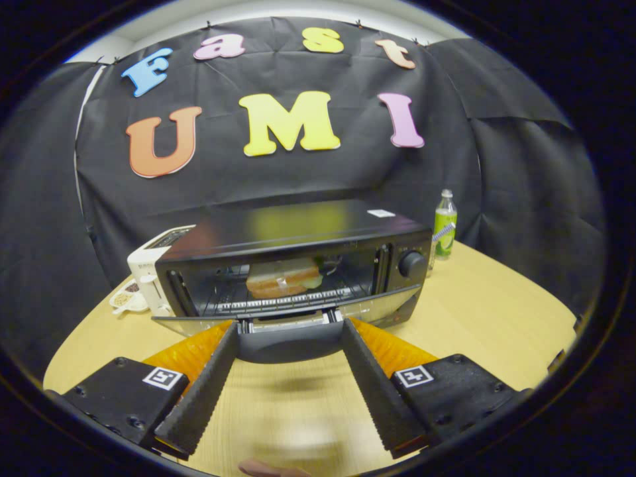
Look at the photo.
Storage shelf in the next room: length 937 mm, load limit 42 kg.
> Looking at this photo, what's the depth of the black toaster oven at (291, 232)? I need it in cm. Just the number.
24.2
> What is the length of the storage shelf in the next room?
937 mm
> Is the green bottle at (442, 220) more in the foreground than the white pop-up toaster at (147, 265)?
No
> Estimate the camera's range to the spot at (411, 264). I need it in cm. Just the number.
23.2
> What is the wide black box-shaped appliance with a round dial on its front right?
A toaster oven
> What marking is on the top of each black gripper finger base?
Each one has a square black-and-white fiducial marker on it.
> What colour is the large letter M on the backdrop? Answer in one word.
Yellow
> Camera-to-small dish at (124, 299) range? I need it in cm. Just the number.
32.4
